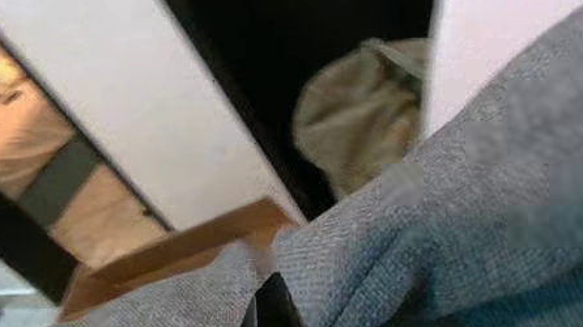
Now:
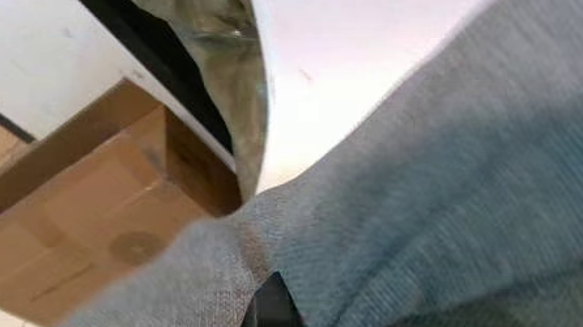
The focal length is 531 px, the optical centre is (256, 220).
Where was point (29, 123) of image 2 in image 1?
[160, 205]
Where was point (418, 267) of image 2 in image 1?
moved
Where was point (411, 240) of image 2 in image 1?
moved
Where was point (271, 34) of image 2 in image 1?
hidden
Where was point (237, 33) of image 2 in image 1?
hidden
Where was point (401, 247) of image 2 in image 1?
moved
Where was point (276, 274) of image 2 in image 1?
on the gripper
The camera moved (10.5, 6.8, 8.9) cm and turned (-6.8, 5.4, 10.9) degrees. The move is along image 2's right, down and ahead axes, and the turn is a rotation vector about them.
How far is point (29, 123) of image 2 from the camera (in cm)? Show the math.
Match in image 1: (160, 205)
Lens distortion: small
Without the rotation = (160, 205) rotated by (6.8, -5.4, -10.9) degrees = (99, 165)
Parallax in x = 99 − 29 = 70 px
Pixels from centre = 99 − 256 = -157 px
Depth = (focal length × move right − pixels from centre × move ahead) / parallax = (531 × 10.5 − (-157) × 8.9) / 70 = (5575.5 − (-1397.3)) / 70 = 6972.8 / 70 = 99.6 cm
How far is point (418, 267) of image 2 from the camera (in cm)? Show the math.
Match in image 1: it moved, so can't triangulate
Depth by eye ≈ 8.0 cm
